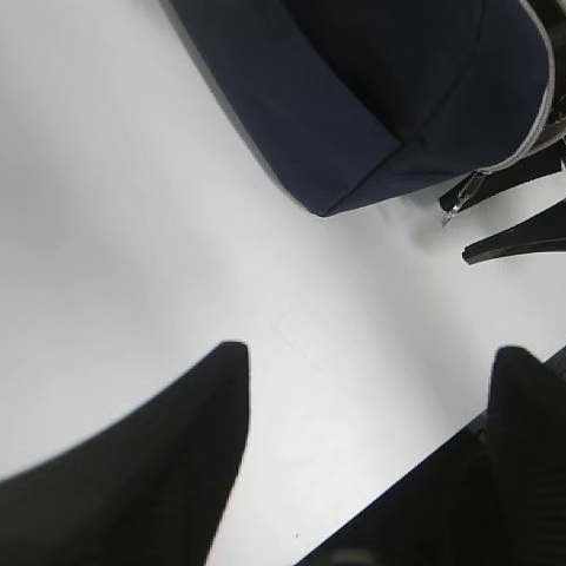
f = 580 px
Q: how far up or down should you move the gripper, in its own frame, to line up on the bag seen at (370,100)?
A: up 5.2 centimeters
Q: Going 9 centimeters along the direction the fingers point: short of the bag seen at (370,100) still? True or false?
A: true
